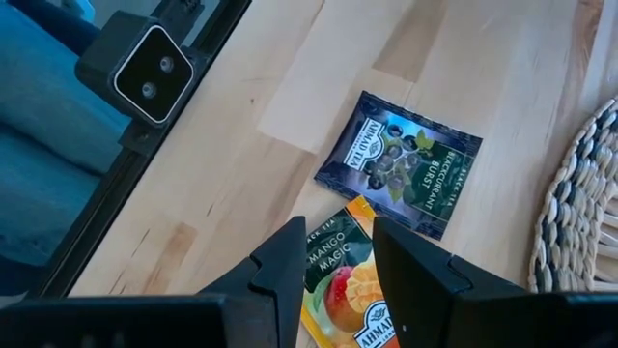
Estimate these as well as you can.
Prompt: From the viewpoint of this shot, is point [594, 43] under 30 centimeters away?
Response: yes

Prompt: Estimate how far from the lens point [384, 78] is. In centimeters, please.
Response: around 19.9 centimeters

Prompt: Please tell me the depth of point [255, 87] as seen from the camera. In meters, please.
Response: around 0.203 meters

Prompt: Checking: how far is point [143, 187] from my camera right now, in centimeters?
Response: around 18.7 centimeters

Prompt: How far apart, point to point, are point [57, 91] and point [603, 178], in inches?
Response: around 20.7 inches

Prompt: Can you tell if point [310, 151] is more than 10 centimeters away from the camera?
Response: yes

